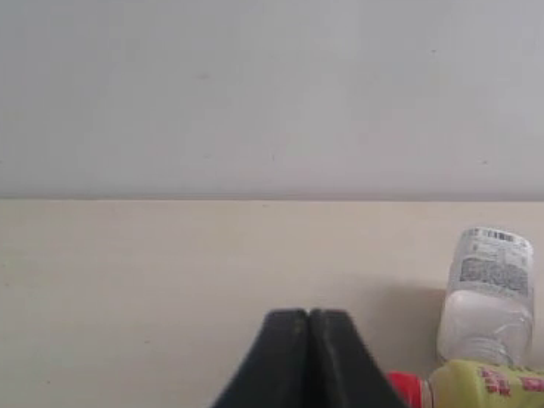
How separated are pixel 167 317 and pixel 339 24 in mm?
328

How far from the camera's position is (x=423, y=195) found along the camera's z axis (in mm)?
801

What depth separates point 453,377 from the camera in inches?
15.51

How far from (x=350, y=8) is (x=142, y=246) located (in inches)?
11.56

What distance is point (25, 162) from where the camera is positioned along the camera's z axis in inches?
26.97

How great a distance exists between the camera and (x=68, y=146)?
0.69 m

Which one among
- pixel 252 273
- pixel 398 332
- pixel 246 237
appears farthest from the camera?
pixel 246 237

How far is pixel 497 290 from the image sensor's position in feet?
1.63

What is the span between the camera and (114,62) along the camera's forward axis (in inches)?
25.86

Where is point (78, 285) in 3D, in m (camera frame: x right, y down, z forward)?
(-0.145, 0.061, 0.559)

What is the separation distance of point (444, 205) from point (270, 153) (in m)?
0.20

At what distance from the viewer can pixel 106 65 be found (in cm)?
65.7

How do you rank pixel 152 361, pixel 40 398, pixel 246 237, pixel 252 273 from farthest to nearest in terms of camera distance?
pixel 246 237, pixel 252 273, pixel 152 361, pixel 40 398

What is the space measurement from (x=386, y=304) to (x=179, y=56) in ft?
0.96

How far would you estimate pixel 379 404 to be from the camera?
87 mm

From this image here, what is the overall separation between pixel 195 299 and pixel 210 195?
203 mm

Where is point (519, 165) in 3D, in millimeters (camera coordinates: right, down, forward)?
(281, -43, 812)

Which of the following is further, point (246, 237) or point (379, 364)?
point (246, 237)

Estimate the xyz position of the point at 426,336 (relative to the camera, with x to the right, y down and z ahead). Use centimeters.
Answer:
(11.6, 9.9, 54.3)

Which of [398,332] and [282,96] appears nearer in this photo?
[398,332]

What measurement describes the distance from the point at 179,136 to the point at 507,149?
365 millimetres

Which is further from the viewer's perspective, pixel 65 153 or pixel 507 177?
pixel 507 177

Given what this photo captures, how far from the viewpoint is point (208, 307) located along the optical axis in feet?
1.80
